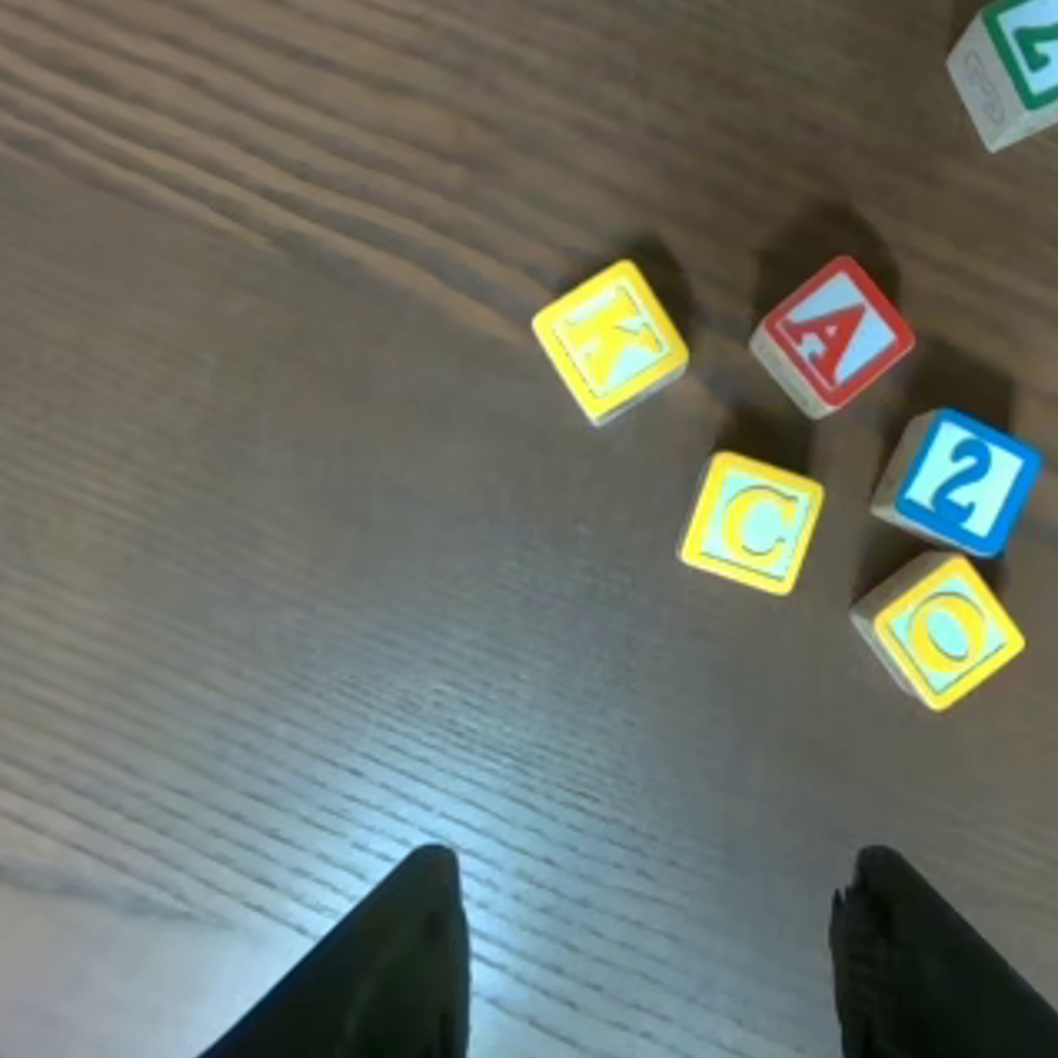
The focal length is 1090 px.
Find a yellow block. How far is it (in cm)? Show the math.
Pixel: (610, 337)
Edges: (579, 289), (644, 394)
Size in pixels = sqrt((644 - 579)^2 + (394 - 289)^2) = 123 px
Physical size: about 3.1 cm
Depth = focal length * physical size / size in pixels = 1090 * 3.1 / 123 = 27.5 cm
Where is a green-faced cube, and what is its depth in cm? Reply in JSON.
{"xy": [1039, 58], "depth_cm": 27.2}
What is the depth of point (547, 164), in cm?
30.1
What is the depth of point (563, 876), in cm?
30.3
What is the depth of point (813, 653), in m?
0.303
